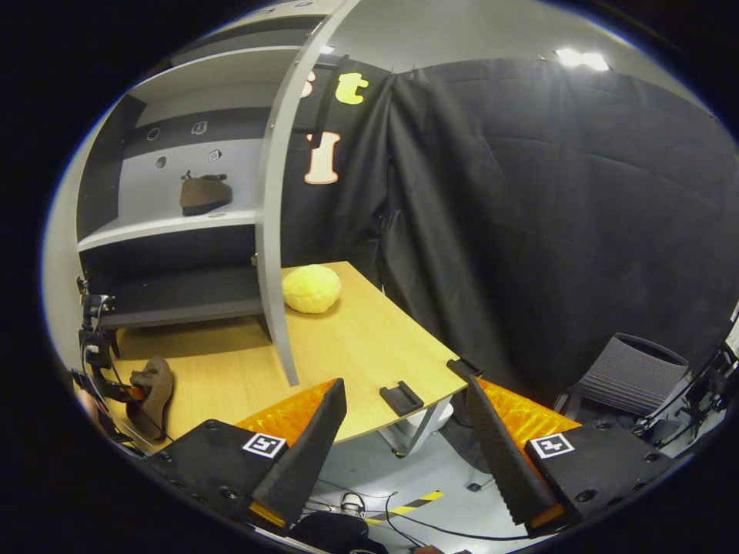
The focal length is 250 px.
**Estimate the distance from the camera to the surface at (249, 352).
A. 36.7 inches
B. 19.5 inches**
B

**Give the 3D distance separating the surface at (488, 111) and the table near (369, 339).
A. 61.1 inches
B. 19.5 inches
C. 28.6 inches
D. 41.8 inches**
D

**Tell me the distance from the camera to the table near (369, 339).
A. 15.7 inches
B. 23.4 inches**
B

